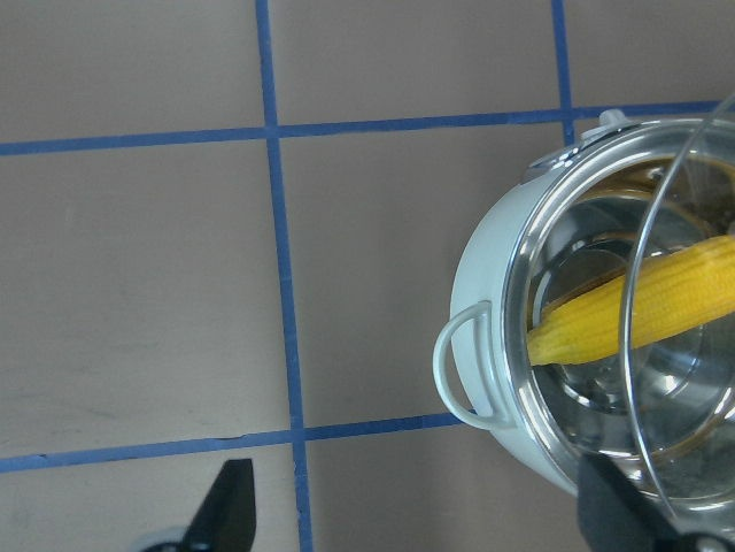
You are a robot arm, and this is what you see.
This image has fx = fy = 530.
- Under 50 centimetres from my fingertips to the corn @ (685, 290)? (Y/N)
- Y
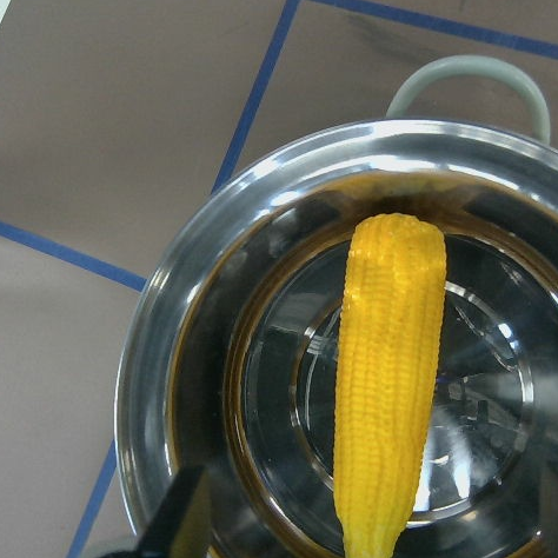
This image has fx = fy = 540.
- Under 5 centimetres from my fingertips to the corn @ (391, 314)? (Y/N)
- N
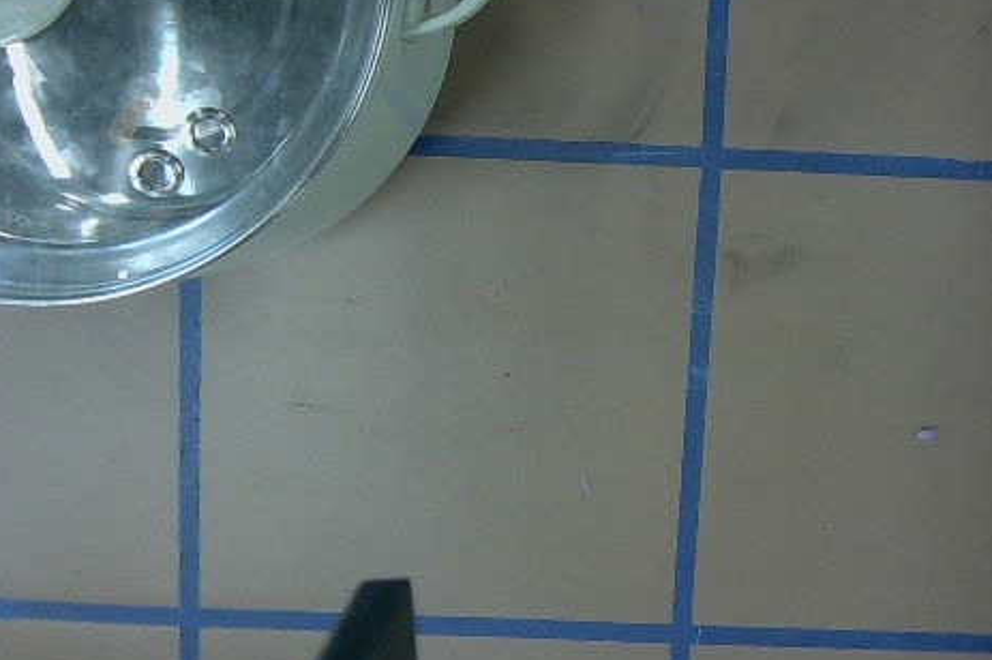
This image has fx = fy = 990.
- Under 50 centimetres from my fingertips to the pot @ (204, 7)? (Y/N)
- Y
